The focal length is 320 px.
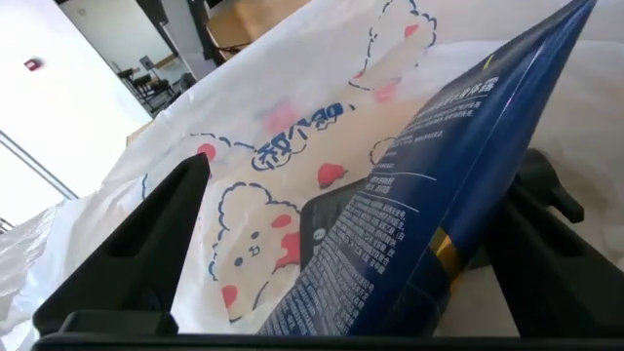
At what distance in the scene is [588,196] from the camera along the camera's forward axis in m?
0.146

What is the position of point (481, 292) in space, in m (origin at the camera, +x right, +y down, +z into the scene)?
(0.077, 0.054, 0.142)

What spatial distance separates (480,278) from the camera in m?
0.146

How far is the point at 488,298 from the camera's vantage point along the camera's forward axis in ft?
0.459

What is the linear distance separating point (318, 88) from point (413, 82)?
0.196ft

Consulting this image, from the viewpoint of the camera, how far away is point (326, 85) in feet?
0.613

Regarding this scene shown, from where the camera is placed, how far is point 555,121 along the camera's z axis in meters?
0.154

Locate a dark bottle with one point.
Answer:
(327, 219)

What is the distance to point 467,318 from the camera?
0.451 feet

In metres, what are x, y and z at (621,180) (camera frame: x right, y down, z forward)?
(0.132, 0.003, 0.134)

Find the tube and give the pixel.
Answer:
(440,175)

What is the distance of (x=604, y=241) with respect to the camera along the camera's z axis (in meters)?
0.138

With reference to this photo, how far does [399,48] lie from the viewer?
0.179 meters
